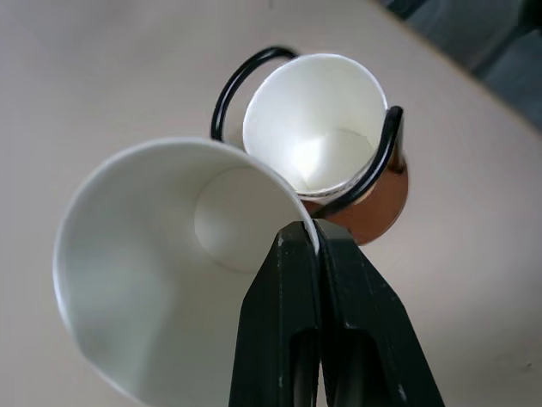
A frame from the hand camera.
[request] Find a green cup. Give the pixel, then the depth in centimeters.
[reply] I can't see the green cup here.
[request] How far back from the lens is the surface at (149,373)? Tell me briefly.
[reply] The z-distance from the camera to the surface at (149,373) is 8.9 cm.
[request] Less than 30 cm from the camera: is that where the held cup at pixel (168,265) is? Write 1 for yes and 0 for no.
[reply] 1
